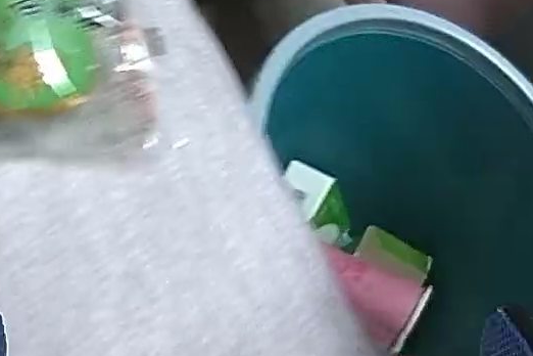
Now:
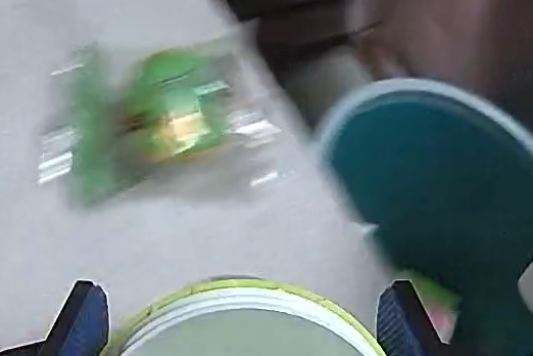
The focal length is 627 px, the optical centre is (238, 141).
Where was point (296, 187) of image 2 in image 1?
[210, 149]
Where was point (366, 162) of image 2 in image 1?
[330, 101]
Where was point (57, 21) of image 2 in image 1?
out of view
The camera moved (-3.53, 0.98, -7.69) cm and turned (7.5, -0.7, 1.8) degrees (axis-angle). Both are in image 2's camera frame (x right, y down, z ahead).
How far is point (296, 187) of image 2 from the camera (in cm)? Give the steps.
Match in image 1: (210, 149)
Lens distortion: small
Without the rotation = (210, 149) rotated by (-7.5, 0.7, -1.8) degrees = (219, 232)
Parallax in x = 219 - 296 = -77 px
Pixels from centre = 219 - 238 = -19 px
Depth = (focal length * move right - pixels from centre * move ahead) / parallax = (627 * (-3.53) - (-19) * (-7.69)) / (-77) = (-2213.31 - 146.11) / (-77) = -2359.42 / (-77) = 30.6 cm
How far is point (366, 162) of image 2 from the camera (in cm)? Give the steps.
Match in image 1: (330, 101)
Lens distortion: small
Without the rotation = (330, 101) rotated by (-7.5, 0.7, -1.8) degrees = (338, 180)
Parallax in x = 338 - 366 = -28 px
Pixels from centre = 338 - 238 = 100 px
Depth = (focal length * move right - pixels from centre * move ahead) / parallax = (627 * (-3.53) - 100 * (-7.69)) / (-28) = (-2213.31 - (-769)) / (-28) = -1444.31 / (-28) = 51.6 cm
